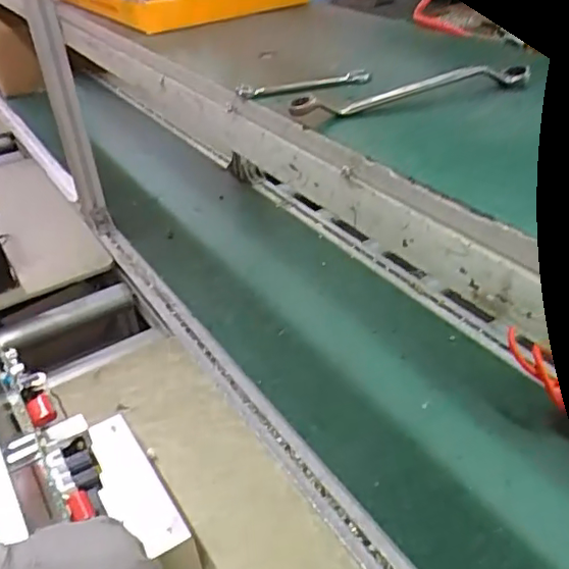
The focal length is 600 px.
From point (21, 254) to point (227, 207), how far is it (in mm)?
428

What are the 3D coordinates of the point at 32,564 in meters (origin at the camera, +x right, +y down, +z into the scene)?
(-0.115, 0.128, 0.276)

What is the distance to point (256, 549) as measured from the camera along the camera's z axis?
62.6 cm

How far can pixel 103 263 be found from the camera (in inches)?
42.37

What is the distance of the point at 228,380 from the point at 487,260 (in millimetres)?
537

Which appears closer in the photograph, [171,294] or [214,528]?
[214,528]

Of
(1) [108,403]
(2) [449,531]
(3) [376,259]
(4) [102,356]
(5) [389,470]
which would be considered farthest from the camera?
(3) [376,259]

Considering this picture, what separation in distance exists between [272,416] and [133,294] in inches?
16.00

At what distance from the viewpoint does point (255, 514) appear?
658mm

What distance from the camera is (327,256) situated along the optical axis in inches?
43.65

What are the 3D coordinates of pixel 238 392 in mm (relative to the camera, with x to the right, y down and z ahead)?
(-63, 145, 812)

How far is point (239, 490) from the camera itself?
0.686 m

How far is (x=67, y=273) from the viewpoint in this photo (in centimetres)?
108.0

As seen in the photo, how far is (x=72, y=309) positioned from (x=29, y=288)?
0.398ft

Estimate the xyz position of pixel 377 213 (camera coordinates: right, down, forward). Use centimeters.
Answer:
(6.8, -5.1, 43.8)

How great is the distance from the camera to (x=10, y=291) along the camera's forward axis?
40.51 inches

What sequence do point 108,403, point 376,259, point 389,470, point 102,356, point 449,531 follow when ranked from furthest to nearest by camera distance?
point 376,259 → point 102,356 → point 108,403 → point 389,470 → point 449,531

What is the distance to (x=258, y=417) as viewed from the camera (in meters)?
0.776

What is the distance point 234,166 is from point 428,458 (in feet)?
2.905

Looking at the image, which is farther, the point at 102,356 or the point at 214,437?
the point at 102,356

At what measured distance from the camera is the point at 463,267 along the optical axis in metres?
0.376

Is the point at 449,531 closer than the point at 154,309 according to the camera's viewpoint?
Yes

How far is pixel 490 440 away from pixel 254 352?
0.339 m
